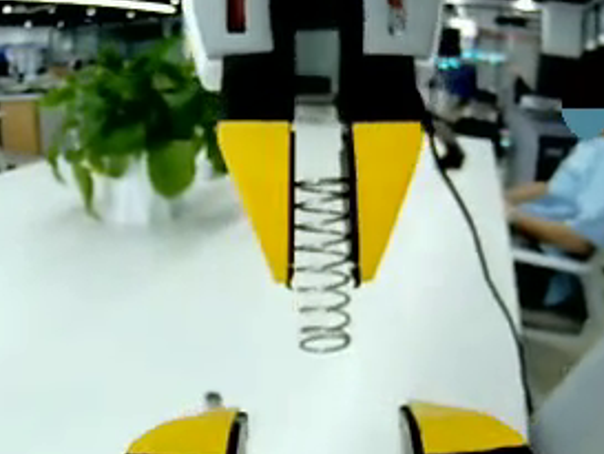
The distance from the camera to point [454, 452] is 8 centimetres.
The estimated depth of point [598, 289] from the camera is 102 centimetres.
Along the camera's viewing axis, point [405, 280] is 57 centimetres out.
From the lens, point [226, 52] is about 13 centimetres away.
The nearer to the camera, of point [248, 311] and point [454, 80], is point [248, 311].
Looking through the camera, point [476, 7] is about 505 centimetres away.
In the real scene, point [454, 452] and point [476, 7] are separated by 605 centimetres, point to point.
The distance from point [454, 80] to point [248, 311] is 472 centimetres.
